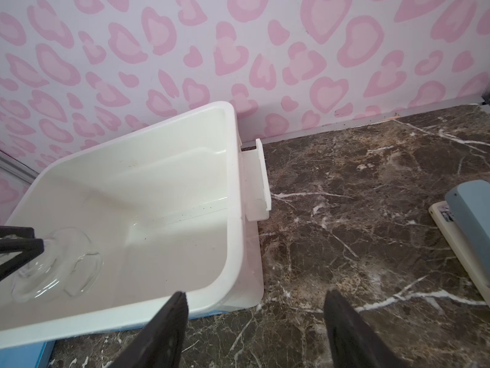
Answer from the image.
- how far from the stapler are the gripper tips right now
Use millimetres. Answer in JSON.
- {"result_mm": 273}
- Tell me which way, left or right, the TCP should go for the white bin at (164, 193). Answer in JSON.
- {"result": "left"}
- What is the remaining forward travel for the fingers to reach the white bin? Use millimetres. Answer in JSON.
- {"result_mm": 271}
